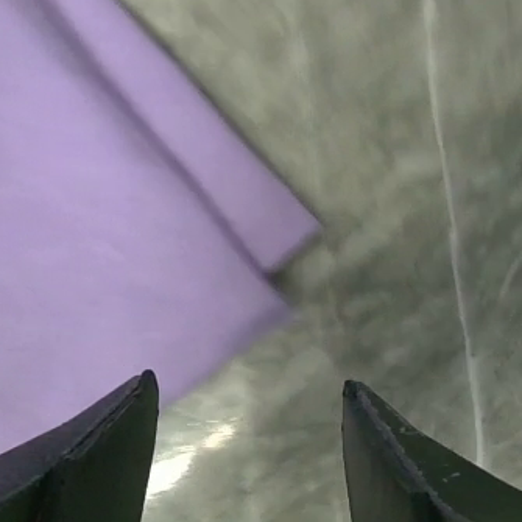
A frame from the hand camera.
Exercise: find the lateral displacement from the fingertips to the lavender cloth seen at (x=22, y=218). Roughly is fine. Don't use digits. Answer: Seven centimetres left
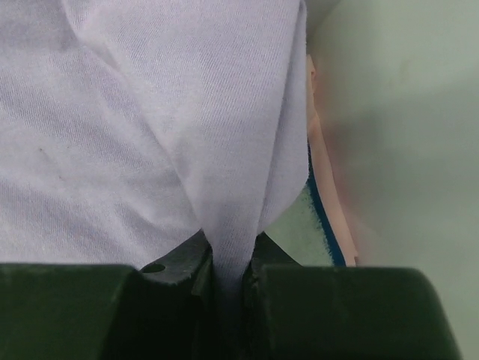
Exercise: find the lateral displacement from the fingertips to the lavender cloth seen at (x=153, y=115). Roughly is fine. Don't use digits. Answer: Four centimetres left
